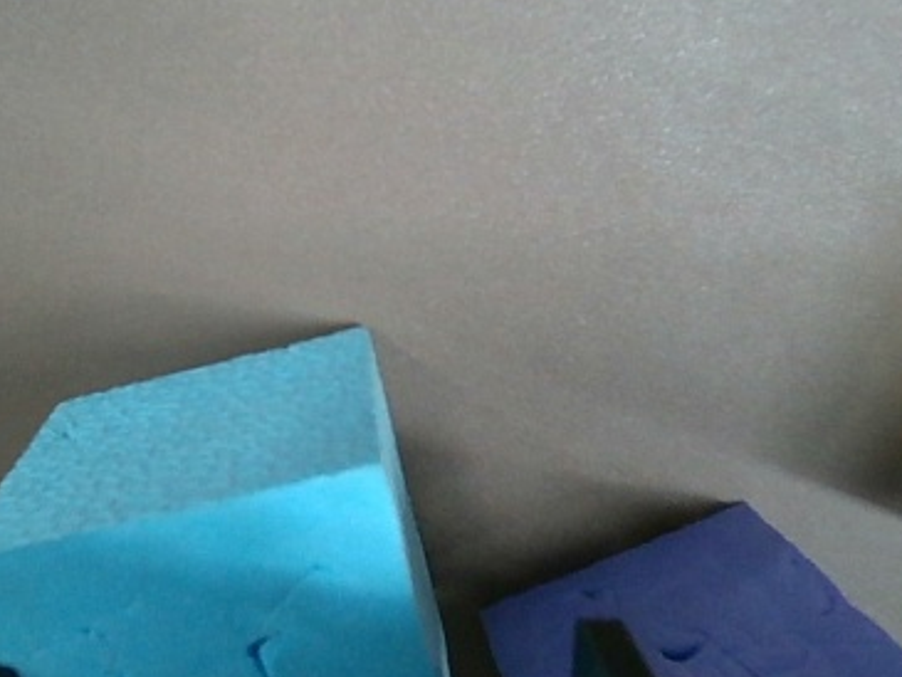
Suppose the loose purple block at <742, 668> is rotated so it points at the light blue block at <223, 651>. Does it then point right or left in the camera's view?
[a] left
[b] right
[a]
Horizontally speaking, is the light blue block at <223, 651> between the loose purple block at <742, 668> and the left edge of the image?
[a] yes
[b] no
[a]
